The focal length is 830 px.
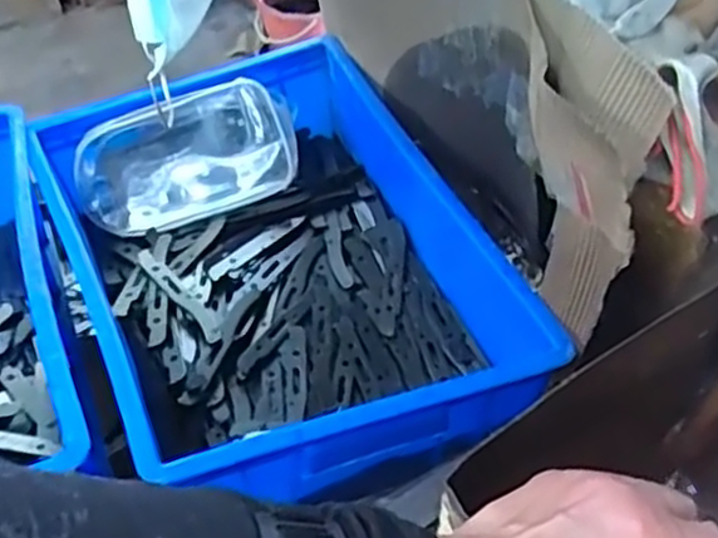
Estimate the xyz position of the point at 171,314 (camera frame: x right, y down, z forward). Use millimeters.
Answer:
(-156, 38, 693)

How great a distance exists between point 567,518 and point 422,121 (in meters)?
0.46

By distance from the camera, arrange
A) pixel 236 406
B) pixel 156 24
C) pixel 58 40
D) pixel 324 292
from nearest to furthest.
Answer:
1. pixel 156 24
2. pixel 236 406
3. pixel 324 292
4. pixel 58 40

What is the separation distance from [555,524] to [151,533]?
17.0 cm

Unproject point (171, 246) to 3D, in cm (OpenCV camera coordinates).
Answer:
(-16.7, -2.0, 73.9)

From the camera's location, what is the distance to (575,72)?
0.50 metres

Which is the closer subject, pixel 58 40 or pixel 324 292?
pixel 324 292

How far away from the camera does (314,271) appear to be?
0.73 metres

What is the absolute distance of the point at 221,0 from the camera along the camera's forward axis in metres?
2.03

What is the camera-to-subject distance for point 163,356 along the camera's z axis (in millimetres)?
654

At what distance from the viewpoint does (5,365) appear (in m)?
0.68

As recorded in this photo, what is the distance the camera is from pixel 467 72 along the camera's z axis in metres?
0.64

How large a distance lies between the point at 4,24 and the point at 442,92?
167.7cm

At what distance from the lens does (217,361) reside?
0.65 meters

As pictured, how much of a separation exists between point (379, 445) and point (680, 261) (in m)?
0.24

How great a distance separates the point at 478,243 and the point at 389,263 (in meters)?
0.11

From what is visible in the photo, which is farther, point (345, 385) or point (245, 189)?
point (245, 189)

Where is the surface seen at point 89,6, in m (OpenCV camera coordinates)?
(-0.661, -0.644, 2.044)

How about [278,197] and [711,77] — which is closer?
[711,77]

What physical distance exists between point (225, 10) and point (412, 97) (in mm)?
1471

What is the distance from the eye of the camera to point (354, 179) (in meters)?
0.79

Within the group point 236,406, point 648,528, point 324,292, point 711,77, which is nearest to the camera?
point 648,528

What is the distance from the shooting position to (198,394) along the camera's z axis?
2.088 feet
